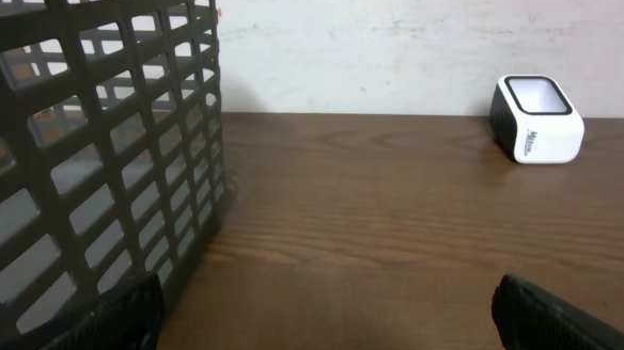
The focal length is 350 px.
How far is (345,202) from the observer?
1.322 feet

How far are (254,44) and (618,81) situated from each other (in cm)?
60.4

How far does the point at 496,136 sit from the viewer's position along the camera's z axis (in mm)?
521

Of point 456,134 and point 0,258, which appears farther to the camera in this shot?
point 456,134

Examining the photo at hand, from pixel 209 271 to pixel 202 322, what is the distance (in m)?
0.052

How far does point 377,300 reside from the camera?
289 mm

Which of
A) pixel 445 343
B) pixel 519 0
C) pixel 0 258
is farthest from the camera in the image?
pixel 519 0

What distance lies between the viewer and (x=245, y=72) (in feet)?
1.952

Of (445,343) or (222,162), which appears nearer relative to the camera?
(445,343)

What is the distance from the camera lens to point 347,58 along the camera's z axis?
0.567m

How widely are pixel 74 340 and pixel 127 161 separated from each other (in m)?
0.138

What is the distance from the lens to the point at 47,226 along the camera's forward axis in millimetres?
145

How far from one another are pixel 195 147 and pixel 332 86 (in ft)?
1.182

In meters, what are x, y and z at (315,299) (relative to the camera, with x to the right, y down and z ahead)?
(0.003, 0.104, 0.292)

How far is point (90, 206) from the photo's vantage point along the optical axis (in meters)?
0.177

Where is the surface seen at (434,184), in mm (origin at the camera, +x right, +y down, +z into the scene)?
(152, 11, 426)

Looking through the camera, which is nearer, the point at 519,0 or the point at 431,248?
the point at 431,248

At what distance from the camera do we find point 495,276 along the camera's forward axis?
30.3 cm

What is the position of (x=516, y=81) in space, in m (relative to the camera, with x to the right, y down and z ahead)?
(0.297, -0.136, 0.486)

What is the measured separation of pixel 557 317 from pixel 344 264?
10.30 inches

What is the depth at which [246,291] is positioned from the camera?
30.2 centimetres

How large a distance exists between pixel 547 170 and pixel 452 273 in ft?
0.821

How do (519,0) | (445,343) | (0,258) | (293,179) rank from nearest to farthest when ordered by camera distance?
(0,258) < (445,343) < (293,179) < (519,0)
